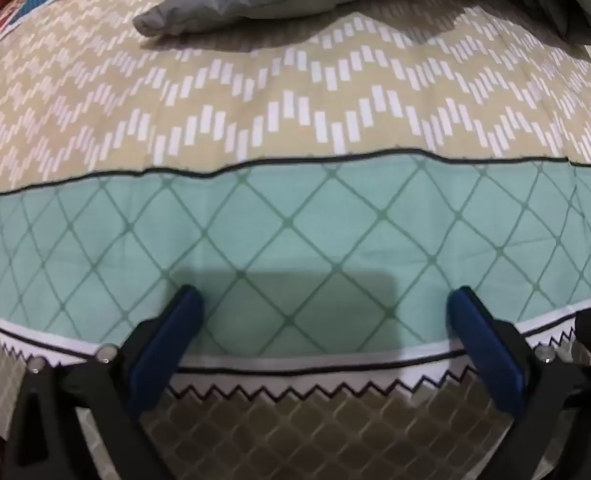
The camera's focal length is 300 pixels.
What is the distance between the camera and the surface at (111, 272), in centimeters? 12.5 cm.
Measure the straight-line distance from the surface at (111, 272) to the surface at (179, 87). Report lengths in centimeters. 11.0 cm.
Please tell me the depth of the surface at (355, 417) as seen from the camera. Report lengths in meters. 0.102 m.
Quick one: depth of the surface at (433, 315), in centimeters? 11.3 cm.
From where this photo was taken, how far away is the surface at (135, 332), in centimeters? 8.8 cm.
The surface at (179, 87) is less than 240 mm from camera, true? Yes.
